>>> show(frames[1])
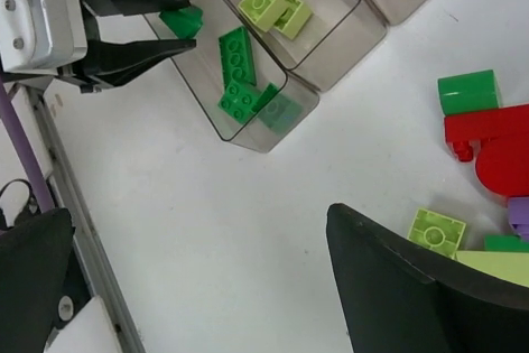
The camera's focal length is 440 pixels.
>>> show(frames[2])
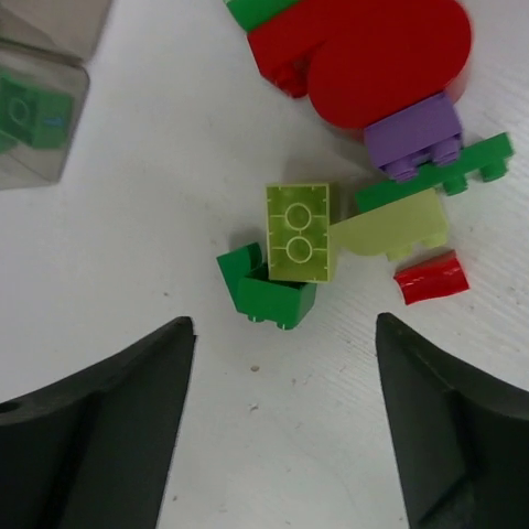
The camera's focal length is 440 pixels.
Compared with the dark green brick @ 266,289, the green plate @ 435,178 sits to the right in the photo.
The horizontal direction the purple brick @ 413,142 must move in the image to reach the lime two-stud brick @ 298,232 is left.
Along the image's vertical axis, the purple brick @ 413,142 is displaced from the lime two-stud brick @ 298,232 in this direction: up.
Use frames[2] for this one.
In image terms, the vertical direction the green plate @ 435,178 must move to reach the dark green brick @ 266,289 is down.
